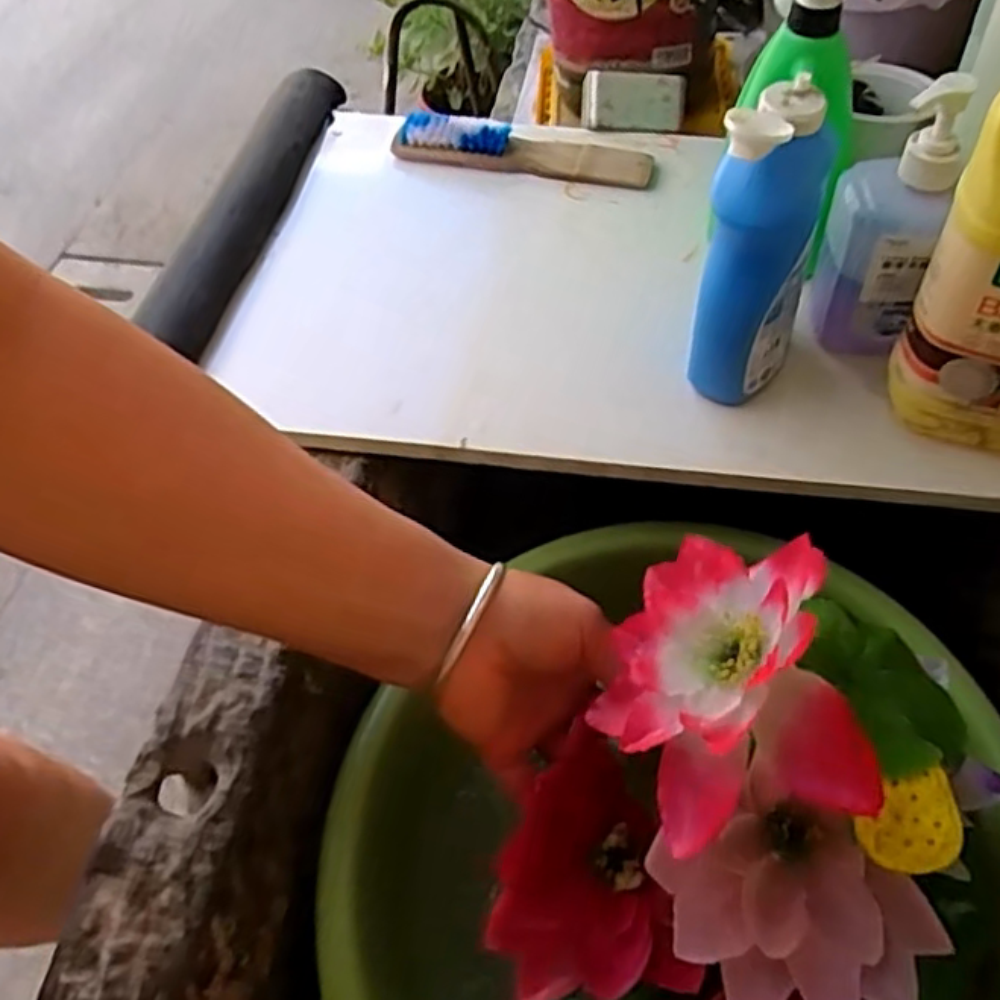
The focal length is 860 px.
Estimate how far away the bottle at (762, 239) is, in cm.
48.6
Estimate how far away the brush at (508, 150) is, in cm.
69.7
